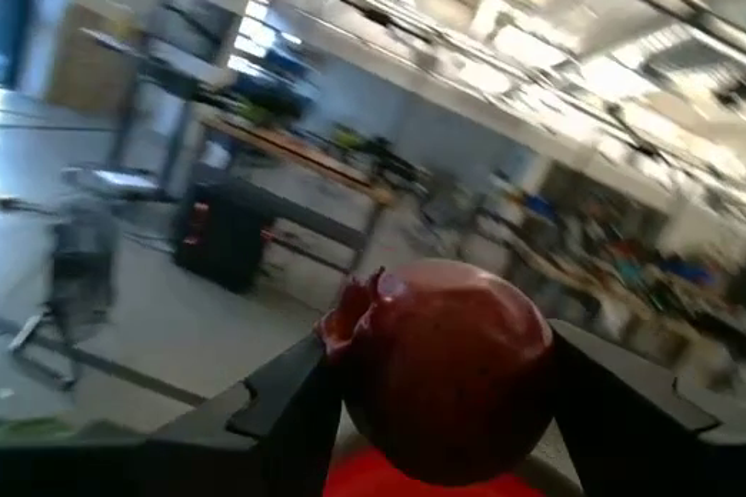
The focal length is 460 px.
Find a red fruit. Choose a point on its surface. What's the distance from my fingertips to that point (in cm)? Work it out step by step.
Where the fingertips would meet: pixel (450, 334), depth ~ 10.9 cm
Red fruit: pixel (436, 336), depth ~ 8.6 cm
Ahead = object depth - fingertip depth = 8.6 - 10.9 = -2.3 cm
Right of the fingertips ~ -0.5 cm
Down from the fingertips ~ -0.4 cm
Total distance = sqrt(ahead**2 + right**2 + down**2) = sqrt((-2.3)**2 + (-0.5)**2 + (-0.4)**2) = 2.4 cm
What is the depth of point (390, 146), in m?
3.748
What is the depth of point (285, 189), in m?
3.211
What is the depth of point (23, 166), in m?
2.930
